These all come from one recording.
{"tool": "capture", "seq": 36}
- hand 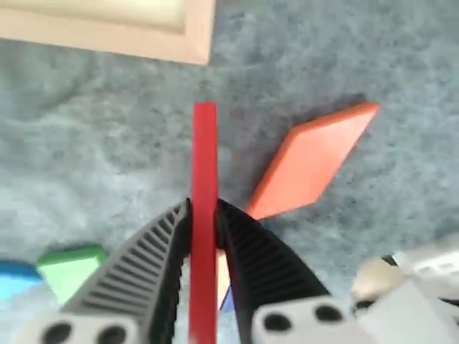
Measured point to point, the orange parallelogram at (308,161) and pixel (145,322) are 3.5 inches apart.
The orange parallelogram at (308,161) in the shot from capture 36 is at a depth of 5.3 inches.
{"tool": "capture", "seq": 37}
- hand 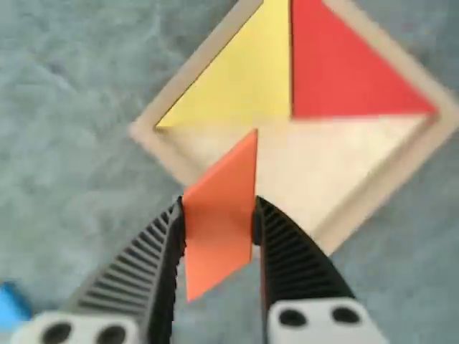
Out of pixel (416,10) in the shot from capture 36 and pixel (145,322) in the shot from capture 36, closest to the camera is pixel (145,322) in the shot from capture 36.
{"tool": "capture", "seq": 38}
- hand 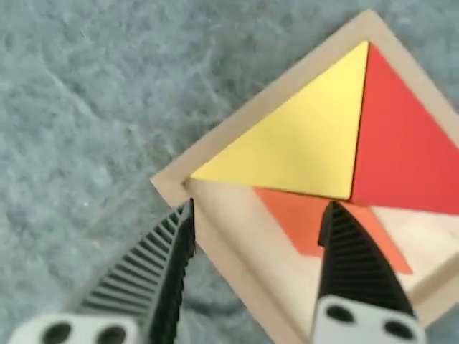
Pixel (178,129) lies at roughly 5.6 inches from the camera.
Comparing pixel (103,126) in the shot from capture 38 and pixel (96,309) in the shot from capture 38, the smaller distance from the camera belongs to pixel (96,309) in the shot from capture 38.
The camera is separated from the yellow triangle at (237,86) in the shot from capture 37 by 6.2 inches.
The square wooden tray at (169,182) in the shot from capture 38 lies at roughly 5.4 inches from the camera.
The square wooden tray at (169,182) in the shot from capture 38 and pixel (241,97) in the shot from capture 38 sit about 1.9 inches from each other.
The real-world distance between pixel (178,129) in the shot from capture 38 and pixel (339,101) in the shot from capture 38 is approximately 2.7 inches.
